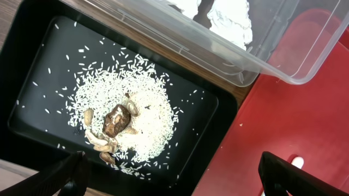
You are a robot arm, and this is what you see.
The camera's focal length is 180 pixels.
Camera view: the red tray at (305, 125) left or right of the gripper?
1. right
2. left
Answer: 1
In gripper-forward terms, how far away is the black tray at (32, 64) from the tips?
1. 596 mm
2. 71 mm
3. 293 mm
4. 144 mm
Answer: 4
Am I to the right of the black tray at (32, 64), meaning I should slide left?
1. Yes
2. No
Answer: 1
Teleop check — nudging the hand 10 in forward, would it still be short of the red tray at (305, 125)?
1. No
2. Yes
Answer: 1
